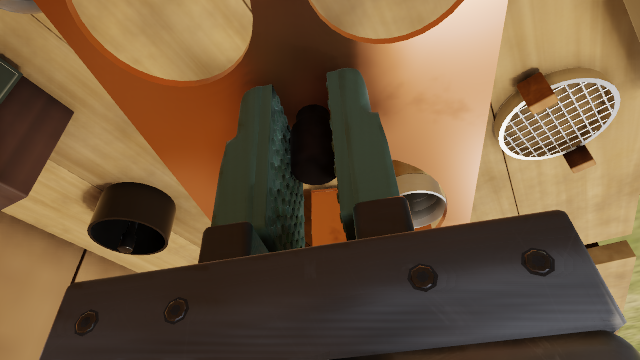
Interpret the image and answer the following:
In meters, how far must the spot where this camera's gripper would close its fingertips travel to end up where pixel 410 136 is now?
0.039

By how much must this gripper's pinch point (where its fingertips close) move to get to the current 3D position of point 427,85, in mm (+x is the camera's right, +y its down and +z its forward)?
(38, -11, -5)

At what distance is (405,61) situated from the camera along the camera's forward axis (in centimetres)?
11.7

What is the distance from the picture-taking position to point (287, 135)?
0.403 ft

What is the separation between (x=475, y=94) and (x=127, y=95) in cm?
11.5

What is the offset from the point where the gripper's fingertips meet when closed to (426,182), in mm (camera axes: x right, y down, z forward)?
(78, 21, 140)

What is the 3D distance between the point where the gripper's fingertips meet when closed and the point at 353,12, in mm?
196

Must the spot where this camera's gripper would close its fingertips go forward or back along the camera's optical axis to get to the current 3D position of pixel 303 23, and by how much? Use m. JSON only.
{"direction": "back", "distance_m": 0.024}

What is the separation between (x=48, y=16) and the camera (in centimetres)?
10.1

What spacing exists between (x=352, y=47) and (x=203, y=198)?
93 millimetres

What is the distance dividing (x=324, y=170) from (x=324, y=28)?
0.135 feet

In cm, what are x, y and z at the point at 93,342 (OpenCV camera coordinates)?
(-4.0, 2.9, 6.7)

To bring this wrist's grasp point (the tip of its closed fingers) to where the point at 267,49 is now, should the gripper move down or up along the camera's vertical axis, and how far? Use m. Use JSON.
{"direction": "up", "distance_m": 0.019}

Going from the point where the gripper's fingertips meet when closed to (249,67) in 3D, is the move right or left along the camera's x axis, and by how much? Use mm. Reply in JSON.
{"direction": "left", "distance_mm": 19}

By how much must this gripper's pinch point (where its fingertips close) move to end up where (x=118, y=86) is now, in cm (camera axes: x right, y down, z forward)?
(-6.1, -1.0, -1.1)

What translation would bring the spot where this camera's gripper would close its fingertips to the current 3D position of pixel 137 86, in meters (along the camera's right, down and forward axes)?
(-0.055, -0.010, -0.010)

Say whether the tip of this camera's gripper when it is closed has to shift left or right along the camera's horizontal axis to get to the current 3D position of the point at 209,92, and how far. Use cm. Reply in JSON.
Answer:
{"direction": "left", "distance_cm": 3.3}

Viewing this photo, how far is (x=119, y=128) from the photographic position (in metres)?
0.377

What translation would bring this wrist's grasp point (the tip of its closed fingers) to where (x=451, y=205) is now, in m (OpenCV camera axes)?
(0.064, 0.032, 0.049)

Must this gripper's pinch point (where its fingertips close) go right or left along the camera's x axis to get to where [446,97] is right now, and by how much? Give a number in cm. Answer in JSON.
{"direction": "right", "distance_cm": 4.5}
